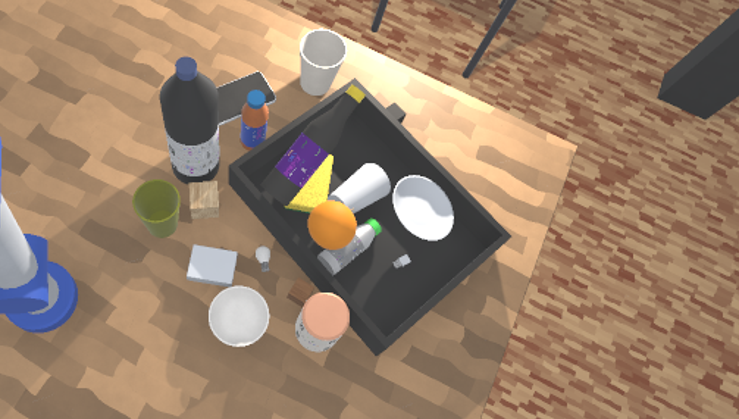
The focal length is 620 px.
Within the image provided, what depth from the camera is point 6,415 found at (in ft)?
2.940

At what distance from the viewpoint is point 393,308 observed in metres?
1.094

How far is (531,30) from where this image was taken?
2518 millimetres

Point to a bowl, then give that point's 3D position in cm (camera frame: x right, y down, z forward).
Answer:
[423,208], at (9.1, -0.3, 112.3)

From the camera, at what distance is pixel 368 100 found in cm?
116.4

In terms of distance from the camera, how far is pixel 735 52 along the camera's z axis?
2.213m

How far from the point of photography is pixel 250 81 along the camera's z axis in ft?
3.934

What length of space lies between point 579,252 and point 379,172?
128.0cm

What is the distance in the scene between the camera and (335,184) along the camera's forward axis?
115.9 centimetres

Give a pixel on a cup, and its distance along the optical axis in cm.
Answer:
(363,187), 108.9 cm

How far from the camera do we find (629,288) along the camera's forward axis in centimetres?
217.2

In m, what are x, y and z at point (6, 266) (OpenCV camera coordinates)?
(-0.450, 0.072, 0.722)

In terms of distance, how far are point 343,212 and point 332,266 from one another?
10.0cm

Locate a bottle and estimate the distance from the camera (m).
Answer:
(310, 149), 1.040 m

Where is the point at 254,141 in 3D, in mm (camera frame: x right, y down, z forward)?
(-210, -123, 1119)
